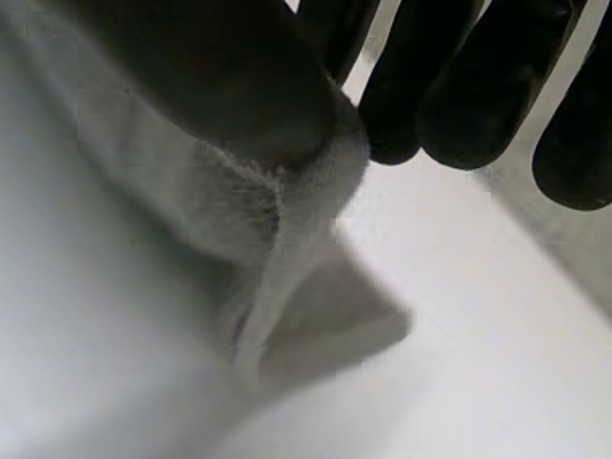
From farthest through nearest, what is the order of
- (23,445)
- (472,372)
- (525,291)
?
1. (525,291)
2. (472,372)
3. (23,445)

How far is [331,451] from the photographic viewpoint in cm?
33.2

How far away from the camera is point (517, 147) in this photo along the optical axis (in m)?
0.663

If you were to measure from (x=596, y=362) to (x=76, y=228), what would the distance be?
1.534 feet

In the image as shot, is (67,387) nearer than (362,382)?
Yes

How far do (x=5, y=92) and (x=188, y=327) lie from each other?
0.168m

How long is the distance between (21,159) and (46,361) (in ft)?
0.389

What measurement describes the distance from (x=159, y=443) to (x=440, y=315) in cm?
25.3

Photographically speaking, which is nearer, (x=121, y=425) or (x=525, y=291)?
(x=121, y=425)

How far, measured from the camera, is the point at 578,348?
56.6 centimetres

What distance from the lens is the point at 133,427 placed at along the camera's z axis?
28.3cm

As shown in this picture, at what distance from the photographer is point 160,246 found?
359mm

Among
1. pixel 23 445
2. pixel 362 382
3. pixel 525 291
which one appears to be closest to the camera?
pixel 23 445

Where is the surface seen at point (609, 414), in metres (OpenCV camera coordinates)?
(0.258, 0.158, 0.518)

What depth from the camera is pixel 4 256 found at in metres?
0.304

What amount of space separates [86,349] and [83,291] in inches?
1.24

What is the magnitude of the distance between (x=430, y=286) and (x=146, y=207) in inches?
9.14

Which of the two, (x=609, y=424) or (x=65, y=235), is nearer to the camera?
(x=65, y=235)

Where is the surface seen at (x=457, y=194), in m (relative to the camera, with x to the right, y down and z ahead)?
(0.155, -0.035, 0.637)

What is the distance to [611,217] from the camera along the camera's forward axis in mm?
621

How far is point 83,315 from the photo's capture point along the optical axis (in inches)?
12.06

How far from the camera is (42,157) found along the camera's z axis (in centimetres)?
35.5

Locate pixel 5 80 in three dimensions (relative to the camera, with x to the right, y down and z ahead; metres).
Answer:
(-0.168, -0.084, 0.376)
